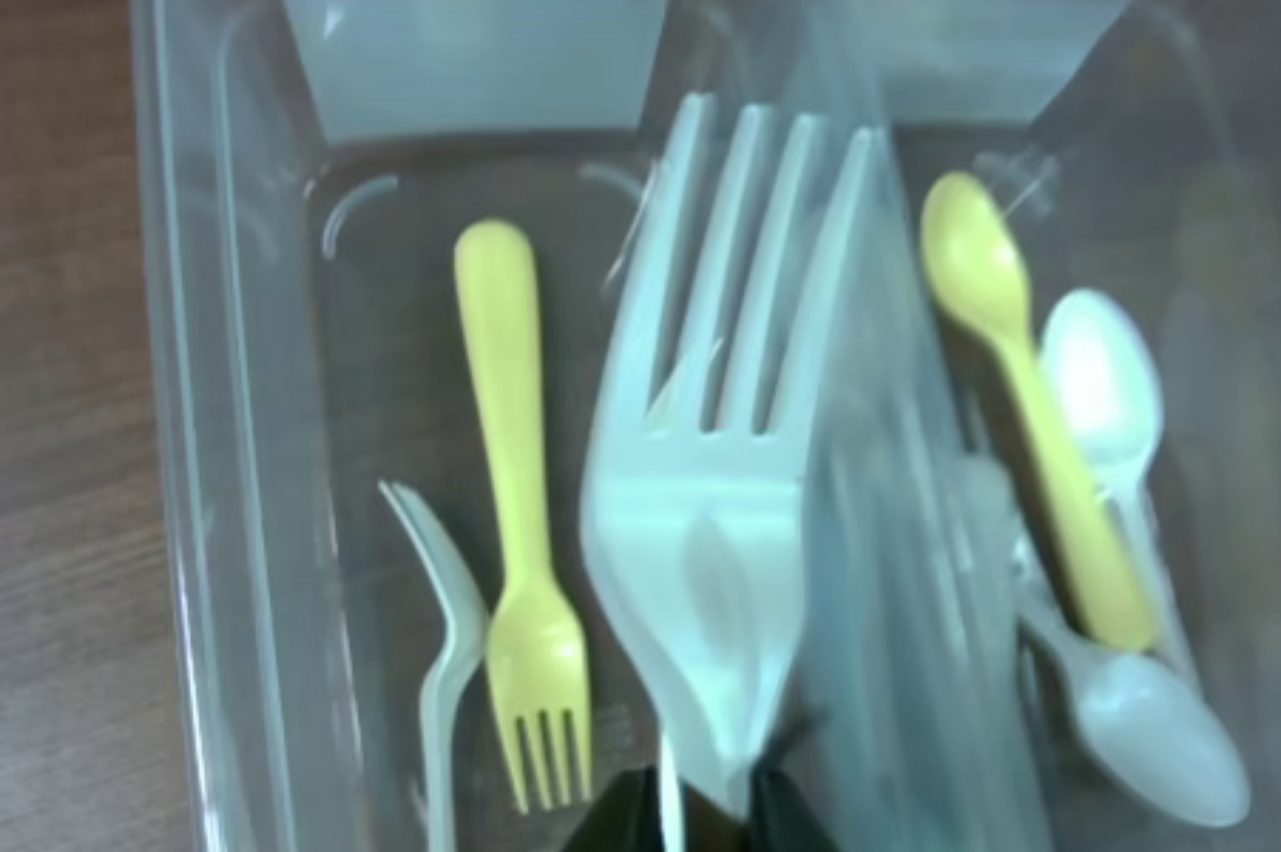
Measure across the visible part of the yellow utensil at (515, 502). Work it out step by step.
True size ≈ 16.2 cm
Opposite edges: (481, 222), (553, 803)
Apparent size = √((553 - 481)² + (803 - 222)²) = 585 px
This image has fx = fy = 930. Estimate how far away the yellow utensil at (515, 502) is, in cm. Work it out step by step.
Distance from the camera = focal length · true size / apparent size = 930 · 16.2 / 585 = 25.8 cm
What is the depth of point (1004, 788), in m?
0.27
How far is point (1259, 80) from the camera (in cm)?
35.7
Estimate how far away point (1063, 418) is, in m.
0.29
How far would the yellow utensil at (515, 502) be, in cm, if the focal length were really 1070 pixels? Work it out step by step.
Distance from the camera = focal length · true size / apparent size = 1070 · 16.2 / 585 = 29.6 cm
